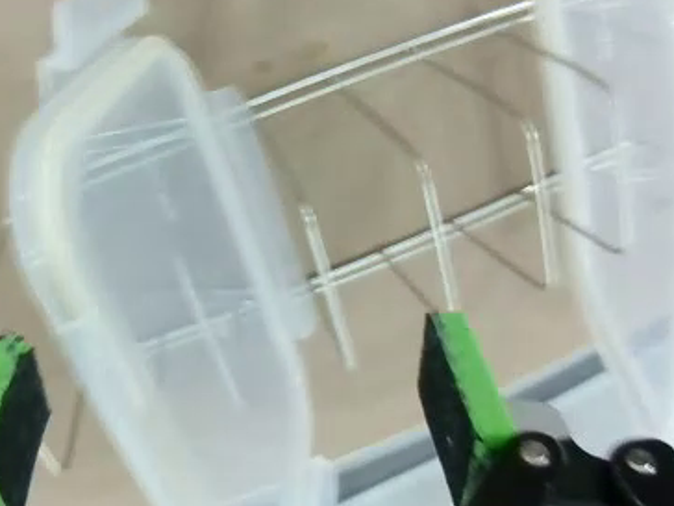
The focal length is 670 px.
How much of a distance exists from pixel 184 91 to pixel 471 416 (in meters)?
0.21

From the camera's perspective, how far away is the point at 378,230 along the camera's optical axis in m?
0.32

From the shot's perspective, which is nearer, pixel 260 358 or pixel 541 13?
pixel 541 13

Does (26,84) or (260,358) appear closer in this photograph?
(26,84)

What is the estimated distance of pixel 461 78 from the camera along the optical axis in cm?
30.0

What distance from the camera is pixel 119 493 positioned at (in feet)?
1.16

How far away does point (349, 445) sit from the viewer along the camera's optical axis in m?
0.37

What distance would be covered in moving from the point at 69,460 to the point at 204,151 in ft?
0.62

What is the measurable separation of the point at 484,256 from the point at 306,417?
127mm

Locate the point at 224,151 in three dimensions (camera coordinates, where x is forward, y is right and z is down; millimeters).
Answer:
(288, -49, -44)

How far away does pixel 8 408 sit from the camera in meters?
0.11

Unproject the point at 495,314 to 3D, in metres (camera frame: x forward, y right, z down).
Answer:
(0.357, 0.086, 0.034)

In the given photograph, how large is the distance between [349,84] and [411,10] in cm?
4.4

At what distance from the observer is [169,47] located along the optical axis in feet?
0.87

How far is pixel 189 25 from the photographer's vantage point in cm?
26.6

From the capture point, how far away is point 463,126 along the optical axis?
12.17 inches

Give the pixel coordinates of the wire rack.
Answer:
(450, 238)

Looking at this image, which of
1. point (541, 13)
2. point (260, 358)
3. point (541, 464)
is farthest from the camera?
point (260, 358)
